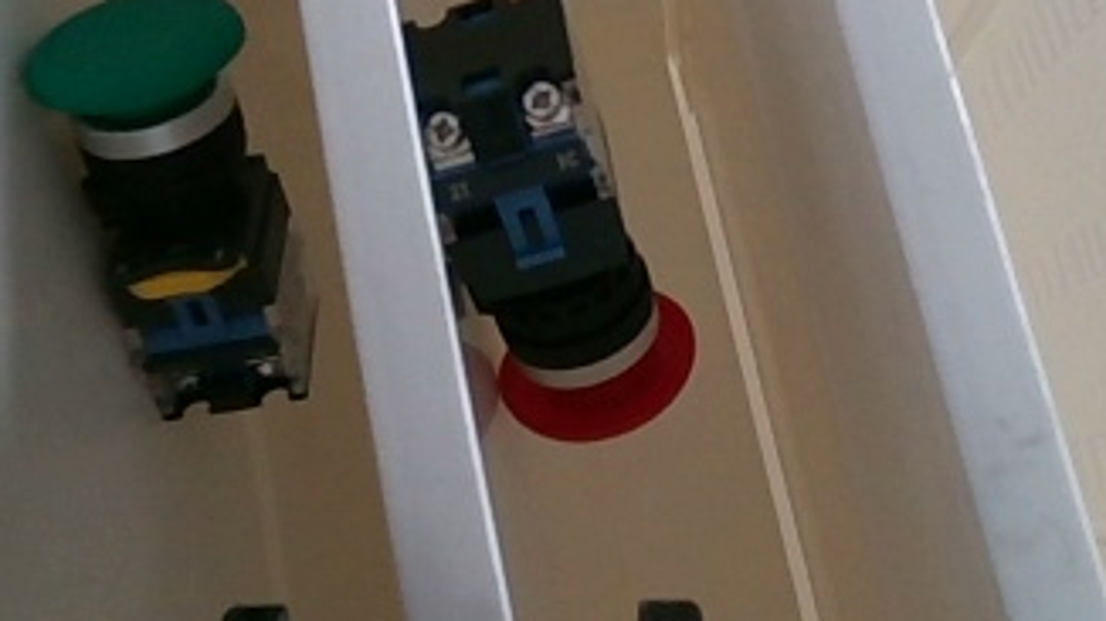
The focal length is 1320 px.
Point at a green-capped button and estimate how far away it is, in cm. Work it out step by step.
Position in the image: (127, 62)
Endpoints: (28, 59), (232, 59)
Apparent span = 232 - 28 = 204 px
Actual span ≈ 3.5 cm
Distance from the camera = focal length × actual span / apparent span = 1320 × 3.5 / 204 = 22.6 cm
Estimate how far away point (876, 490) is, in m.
0.20
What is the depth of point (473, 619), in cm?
15.2
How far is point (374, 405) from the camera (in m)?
0.16
